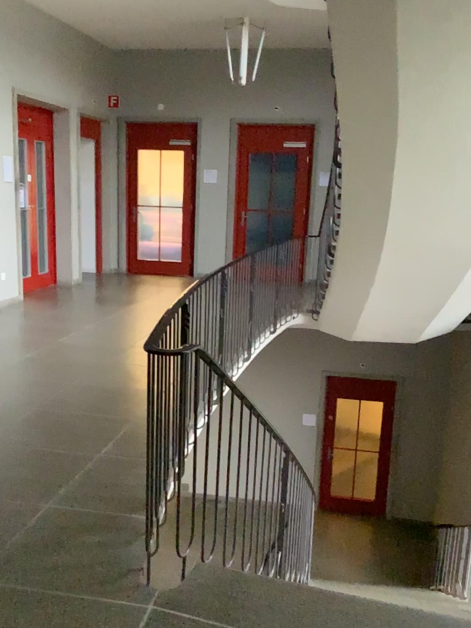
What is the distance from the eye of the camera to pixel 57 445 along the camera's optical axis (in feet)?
13.2

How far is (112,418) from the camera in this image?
451 centimetres

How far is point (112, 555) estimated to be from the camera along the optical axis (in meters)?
2.86

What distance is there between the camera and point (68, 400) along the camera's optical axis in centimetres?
482

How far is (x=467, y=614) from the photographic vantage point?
261cm

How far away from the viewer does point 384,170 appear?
15.5 ft

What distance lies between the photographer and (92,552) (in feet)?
9.43

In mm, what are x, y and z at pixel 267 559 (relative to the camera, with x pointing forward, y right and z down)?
(3920, 176, 1335)

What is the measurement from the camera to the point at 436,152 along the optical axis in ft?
15.3

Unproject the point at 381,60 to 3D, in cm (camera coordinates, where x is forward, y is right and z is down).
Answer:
(404, 78, -136)

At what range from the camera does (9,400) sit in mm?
4765

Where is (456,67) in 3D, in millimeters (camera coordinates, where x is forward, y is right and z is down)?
(3986, 1170, -1301)
